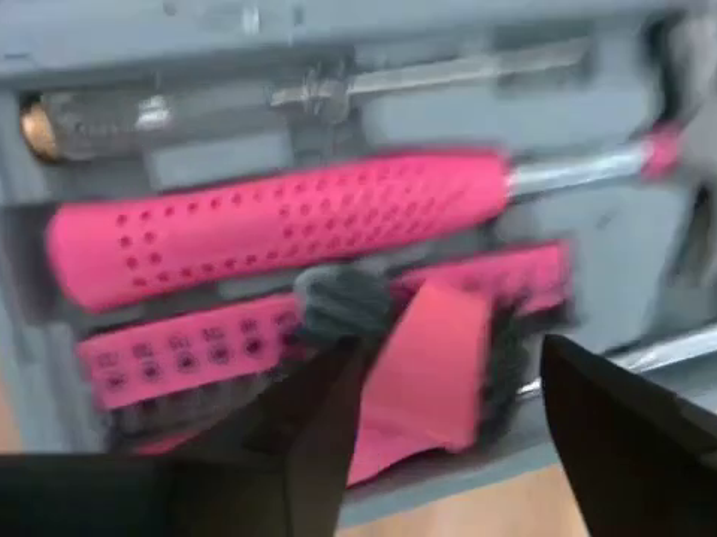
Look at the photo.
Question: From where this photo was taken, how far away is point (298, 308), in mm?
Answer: 117 mm or so.

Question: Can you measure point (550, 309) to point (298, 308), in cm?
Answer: approx 7 cm

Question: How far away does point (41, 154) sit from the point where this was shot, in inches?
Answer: Approximately 5 in.

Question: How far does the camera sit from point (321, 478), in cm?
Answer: That's 7 cm.

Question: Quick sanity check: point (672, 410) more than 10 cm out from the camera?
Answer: No

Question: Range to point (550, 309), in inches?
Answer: Its depth is about 5 in.

